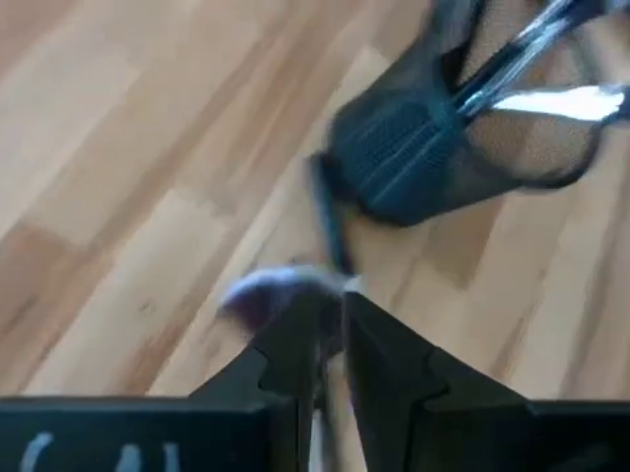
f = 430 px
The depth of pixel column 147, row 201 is 0.195 m.
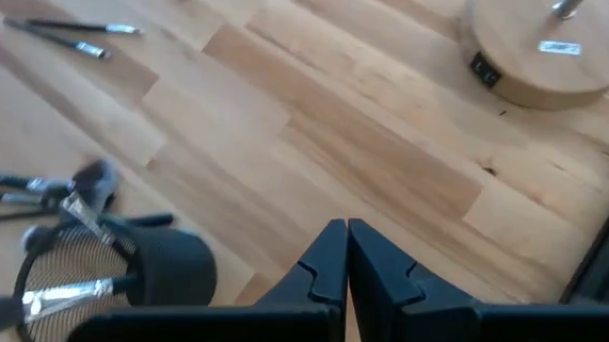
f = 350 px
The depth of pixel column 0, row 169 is 0.348 m.
